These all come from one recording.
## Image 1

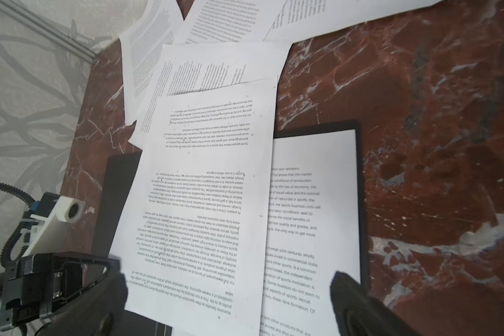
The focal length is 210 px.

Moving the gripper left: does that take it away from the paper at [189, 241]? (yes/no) no
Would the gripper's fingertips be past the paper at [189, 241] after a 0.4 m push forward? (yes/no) yes
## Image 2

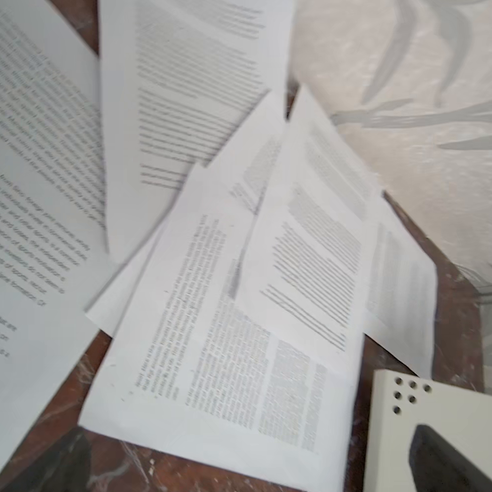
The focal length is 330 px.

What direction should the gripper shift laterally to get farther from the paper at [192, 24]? right
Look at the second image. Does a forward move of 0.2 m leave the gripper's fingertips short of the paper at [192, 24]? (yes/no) yes
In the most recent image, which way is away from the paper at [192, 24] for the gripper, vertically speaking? down
